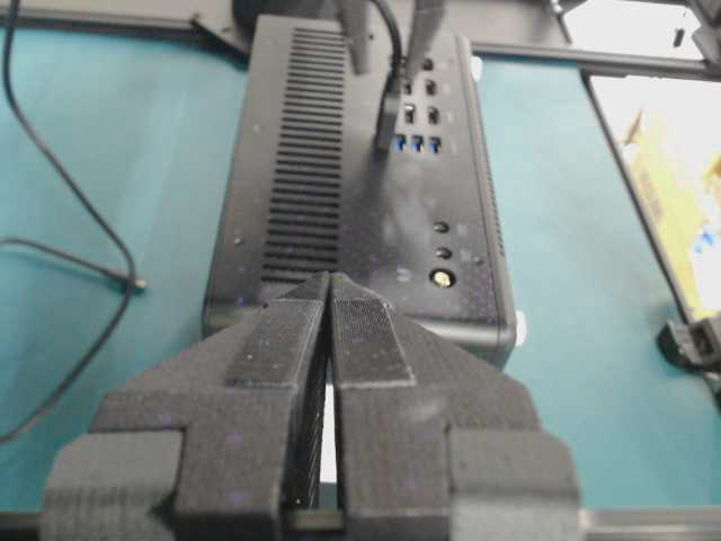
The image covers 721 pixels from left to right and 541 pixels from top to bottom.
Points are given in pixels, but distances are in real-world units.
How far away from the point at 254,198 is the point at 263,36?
126 millimetres

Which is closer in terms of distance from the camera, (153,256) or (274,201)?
(274,201)

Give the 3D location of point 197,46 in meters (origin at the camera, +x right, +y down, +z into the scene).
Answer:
(-0.148, -0.217, 0.710)

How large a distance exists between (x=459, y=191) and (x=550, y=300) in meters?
0.251

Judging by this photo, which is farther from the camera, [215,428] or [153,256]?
[153,256]

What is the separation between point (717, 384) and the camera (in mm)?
509

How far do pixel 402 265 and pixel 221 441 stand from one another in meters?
0.216

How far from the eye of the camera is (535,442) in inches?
3.04

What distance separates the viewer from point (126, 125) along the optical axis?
0.619m

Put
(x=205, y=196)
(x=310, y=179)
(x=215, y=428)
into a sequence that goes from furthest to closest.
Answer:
1. (x=205, y=196)
2. (x=310, y=179)
3. (x=215, y=428)

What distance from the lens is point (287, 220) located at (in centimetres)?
30.0

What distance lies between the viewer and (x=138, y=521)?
71 millimetres

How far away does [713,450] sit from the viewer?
1.550 feet

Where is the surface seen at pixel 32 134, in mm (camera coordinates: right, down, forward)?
(-260, -109, 591)

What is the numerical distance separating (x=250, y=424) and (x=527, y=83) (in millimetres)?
714

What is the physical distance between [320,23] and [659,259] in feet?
1.169

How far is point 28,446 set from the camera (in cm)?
42.0

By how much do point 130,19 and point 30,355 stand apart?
388 millimetres

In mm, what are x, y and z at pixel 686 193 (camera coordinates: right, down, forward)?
(320, -68, 672)

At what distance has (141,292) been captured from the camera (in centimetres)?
50.4

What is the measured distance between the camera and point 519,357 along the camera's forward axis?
0.505 metres

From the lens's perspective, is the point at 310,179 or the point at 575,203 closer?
the point at 310,179

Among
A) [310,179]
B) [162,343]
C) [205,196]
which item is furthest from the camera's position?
[205,196]
